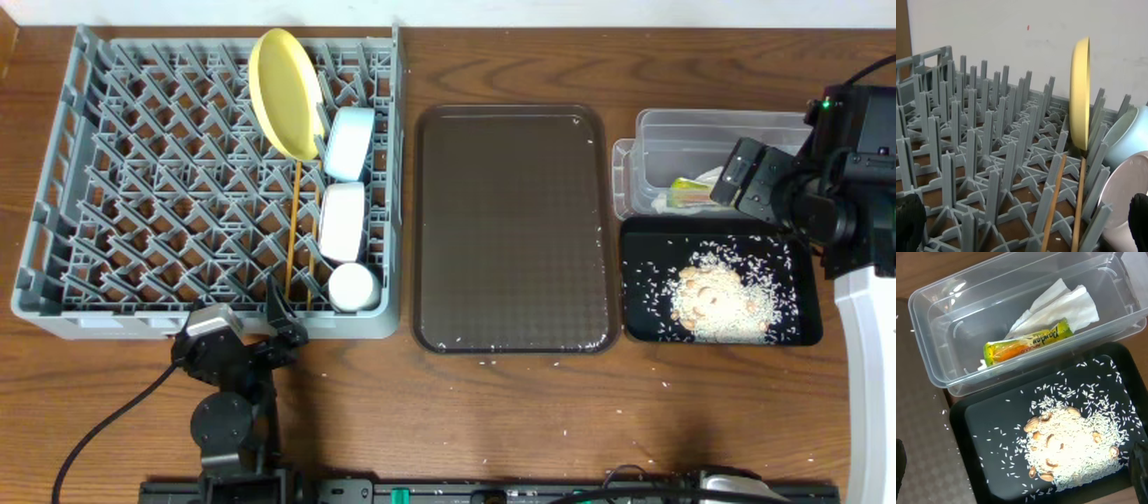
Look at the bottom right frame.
**Question:** Would you say the glossy black tray located at (982, 428) is left or right of the gripper?
**Answer:** left

**Question:** Would you say the green-and-yellow wrapper located at (1030, 341) is left or right of the gripper?
**Answer:** right

**Question:** Would you say the crumpled white paper scrap located at (1062, 304) is left or right of the gripper?
**Answer:** right

**Question:** how much further forward from the jaw tips to the crumpled white paper scrap located at (1062, 304)
No need to be exact.
**Answer:** 28 cm

